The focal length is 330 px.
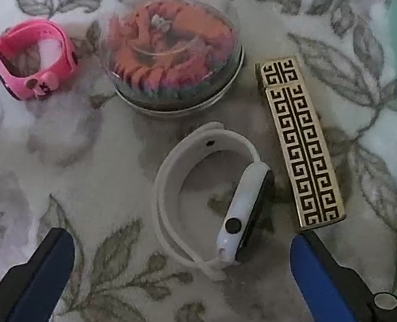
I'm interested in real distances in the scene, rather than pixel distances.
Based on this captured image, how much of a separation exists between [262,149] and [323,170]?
0.031 metres

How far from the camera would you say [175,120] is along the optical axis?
16.2 cm

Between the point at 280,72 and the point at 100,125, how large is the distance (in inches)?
3.68

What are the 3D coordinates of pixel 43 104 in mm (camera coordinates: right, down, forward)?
(-88, -32, 175)

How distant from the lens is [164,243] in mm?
143

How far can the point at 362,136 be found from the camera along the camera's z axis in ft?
0.483

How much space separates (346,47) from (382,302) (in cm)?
14.0

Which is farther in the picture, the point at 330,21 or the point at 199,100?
the point at 330,21

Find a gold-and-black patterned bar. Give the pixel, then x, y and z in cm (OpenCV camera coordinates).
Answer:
(304, 146), at (4.5, -0.6, 13.6)

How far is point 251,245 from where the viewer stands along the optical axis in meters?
0.140

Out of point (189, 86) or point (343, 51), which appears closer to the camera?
point (189, 86)

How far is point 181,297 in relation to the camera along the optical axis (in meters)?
0.136

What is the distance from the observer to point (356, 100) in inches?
6.04

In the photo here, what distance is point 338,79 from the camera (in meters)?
0.158

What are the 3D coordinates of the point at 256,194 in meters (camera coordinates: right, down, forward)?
(0.020, 0.012, 0.116)

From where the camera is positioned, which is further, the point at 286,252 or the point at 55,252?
the point at 286,252

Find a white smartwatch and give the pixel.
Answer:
[216, 194]

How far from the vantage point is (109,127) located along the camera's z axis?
165mm

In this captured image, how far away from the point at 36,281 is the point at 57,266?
14 millimetres
